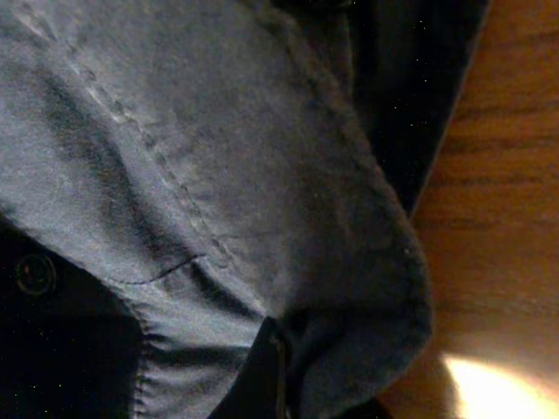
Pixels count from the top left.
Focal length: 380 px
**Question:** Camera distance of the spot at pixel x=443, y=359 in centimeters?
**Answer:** 7.9 cm

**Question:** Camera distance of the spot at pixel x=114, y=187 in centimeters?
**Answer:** 10.8 cm

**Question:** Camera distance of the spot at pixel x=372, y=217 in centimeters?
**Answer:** 7.3 cm

